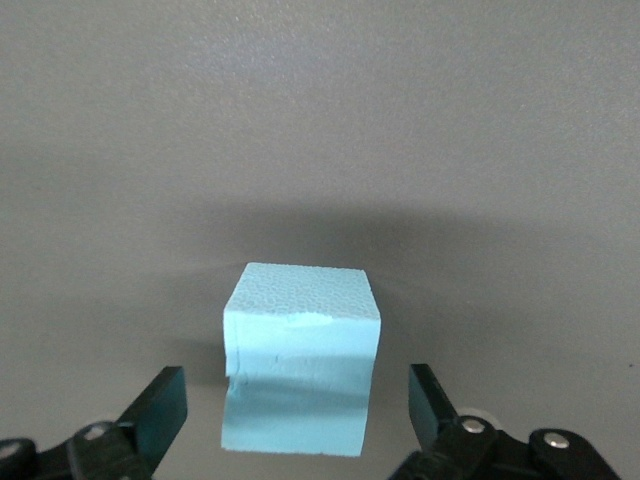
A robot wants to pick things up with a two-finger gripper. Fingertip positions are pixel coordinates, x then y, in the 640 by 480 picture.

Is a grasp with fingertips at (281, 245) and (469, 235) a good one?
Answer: No

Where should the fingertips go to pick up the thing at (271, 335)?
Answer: [[212, 340], [387, 348]]

